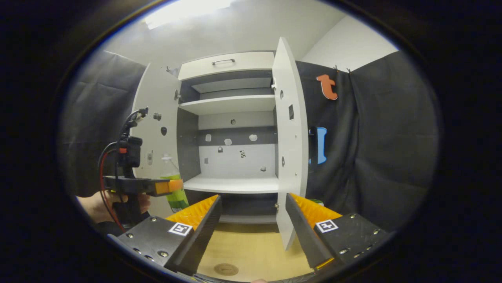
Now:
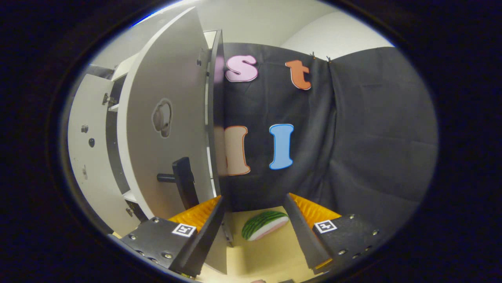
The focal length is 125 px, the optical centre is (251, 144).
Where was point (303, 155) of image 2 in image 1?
[333, 154]
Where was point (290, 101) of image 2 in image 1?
[322, 110]
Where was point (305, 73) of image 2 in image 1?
[332, 85]
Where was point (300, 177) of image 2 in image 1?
[332, 172]
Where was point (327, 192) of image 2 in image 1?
[353, 186]
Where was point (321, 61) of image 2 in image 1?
[343, 73]
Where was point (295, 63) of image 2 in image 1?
[323, 77]
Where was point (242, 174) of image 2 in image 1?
hidden
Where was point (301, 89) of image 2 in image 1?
[330, 99]
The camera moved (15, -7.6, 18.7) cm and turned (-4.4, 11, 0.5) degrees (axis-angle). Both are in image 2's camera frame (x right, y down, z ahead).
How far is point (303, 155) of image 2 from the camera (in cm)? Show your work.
In image 1: (333, 154)
Lens distortion: too large to triangulate
Depth: about 79.4 cm
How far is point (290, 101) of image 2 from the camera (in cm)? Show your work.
In image 1: (322, 110)
Lens distortion: too large to triangulate
Depth: about 72.2 cm
